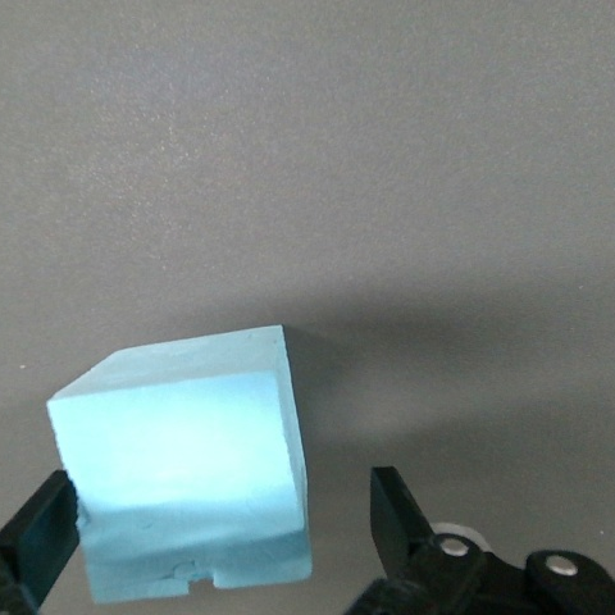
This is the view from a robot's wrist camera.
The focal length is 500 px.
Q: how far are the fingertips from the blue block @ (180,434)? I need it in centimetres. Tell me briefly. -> Straight-line range from the fingertips to the blue block @ (180,434): 5.7 cm.
